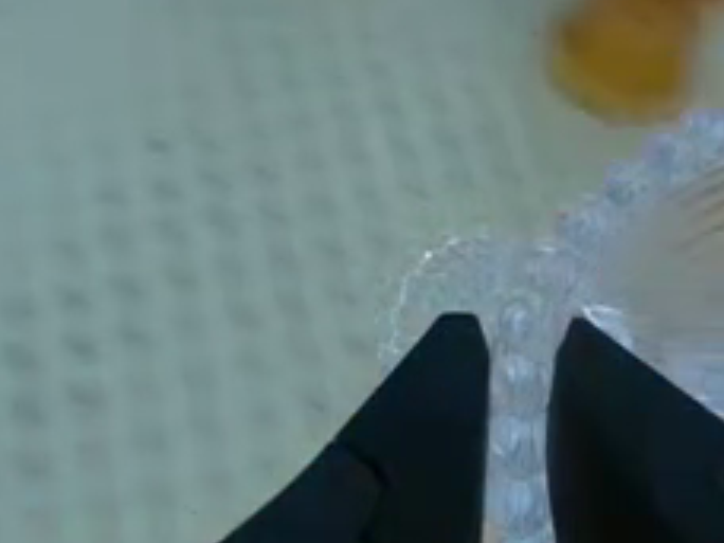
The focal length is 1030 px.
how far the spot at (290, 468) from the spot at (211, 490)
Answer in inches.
0.6 inches
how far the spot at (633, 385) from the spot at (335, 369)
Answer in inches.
5.5 inches
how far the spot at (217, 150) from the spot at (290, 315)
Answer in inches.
1.8 inches
